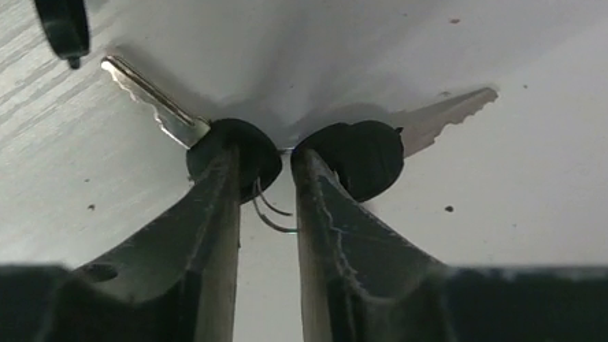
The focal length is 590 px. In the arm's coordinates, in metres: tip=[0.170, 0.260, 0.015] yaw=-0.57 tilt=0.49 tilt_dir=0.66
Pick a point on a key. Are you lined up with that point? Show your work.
Key: at (185, 126)
Where the gripper would land: (262, 146)
Gap right in the picture ≈ -0.020 m
Gap up in the picture ≈ 0.006 m
Picture right, in the arm's axes = (cos(yaw), sin(yaw)) = (cos(-0.57), sin(-0.57)) = (0.842, -0.540)
Picture up, in the arm's axes = (-sin(yaw), cos(yaw)) = (0.540, 0.842)
Move = gap right × picture right + gap up × picture up = -0.020 × (0.842, -0.540) + 0.006 × (0.540, 0.842) = (-0.014, 0.016) m
Goal = tip + move = (0.170, 0.260) + (-0.014, 0.016) = (0.156, 0.276) m
Distance to move = √((-0.014)² + 0.016²) = 0.021 m
Lined up (within 0.02 m)? 0.021 ≥ 0.02, so no
